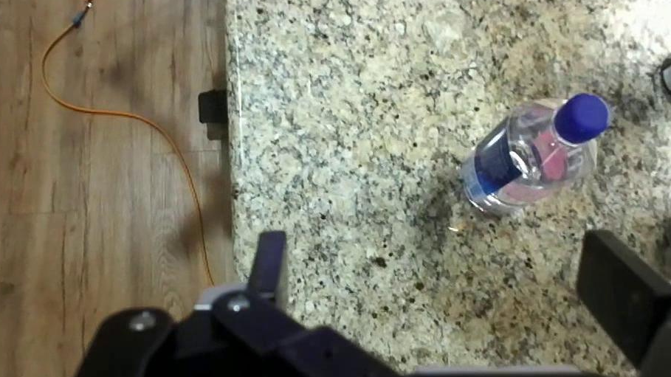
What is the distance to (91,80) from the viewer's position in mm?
1422

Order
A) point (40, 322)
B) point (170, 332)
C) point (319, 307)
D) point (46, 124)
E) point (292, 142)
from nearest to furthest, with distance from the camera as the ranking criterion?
point (170, 332) → point (319, 307) → point (292, 142) → point (40, 322) → point (46, 124)

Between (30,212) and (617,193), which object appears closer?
(617,193)

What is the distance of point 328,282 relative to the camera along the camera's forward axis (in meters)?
0.49

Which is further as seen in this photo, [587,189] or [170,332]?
[587,189]

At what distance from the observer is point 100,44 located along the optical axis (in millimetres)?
1446

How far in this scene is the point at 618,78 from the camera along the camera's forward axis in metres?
0.56

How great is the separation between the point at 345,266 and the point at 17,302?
3.633 ft

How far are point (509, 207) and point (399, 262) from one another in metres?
0.11

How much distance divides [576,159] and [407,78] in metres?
0.21

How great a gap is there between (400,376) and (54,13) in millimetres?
1648

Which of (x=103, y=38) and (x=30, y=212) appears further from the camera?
(x=103, y=38)

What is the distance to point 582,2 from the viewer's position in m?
0.58

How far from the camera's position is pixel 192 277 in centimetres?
131.0

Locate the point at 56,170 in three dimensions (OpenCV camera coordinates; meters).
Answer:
(-0.699, -0.046, 1.360)

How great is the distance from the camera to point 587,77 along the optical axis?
559 millimetres

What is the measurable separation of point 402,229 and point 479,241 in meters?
0.07

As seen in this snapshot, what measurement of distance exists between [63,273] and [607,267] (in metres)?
1.38

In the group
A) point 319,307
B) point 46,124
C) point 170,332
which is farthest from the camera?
point 46,124

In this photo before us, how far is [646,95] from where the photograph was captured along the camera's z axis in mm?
559

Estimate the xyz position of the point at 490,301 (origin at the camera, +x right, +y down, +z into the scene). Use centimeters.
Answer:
(14.3, 10.4, 49.7)

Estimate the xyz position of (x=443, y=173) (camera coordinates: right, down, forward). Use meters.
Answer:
(0.104, -0.015, 0.525)

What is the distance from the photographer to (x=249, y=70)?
0.54 metres
